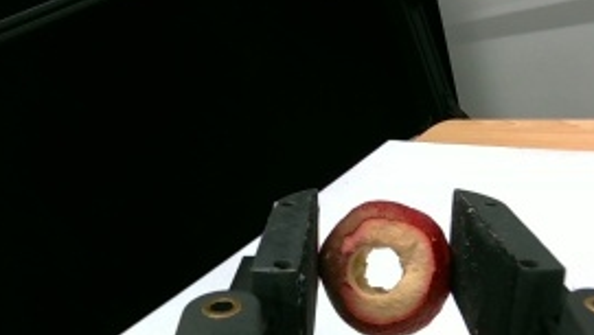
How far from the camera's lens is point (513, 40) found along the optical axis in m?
1.62

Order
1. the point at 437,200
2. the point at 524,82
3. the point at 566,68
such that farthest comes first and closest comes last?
the point at 524,82 → the point at 566,68 → the point at 437,200

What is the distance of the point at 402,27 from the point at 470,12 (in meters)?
0.39

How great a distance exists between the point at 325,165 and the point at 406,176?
36.66 inches

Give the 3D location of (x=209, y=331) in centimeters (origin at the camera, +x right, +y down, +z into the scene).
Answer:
(-1.2, 2.2, 6.4)

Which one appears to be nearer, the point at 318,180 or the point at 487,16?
the point at 318,180

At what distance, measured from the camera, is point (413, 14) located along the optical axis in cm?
147.6

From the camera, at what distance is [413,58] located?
1514 millimetres

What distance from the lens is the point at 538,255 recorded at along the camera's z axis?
2.73 inches

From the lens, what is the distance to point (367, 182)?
1.798ft

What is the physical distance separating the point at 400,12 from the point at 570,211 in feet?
4.05

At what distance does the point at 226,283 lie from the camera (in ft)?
1.55

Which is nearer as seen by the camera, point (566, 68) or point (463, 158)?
point (463, 158)

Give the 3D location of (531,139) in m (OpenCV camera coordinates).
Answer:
(0.252, -0.031, 0.491)

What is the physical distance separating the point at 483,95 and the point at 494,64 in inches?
5.39

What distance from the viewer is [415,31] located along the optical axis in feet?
4.89

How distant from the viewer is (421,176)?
0.50 m

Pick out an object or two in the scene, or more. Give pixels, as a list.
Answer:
- cored red fruit ring (386, 266)
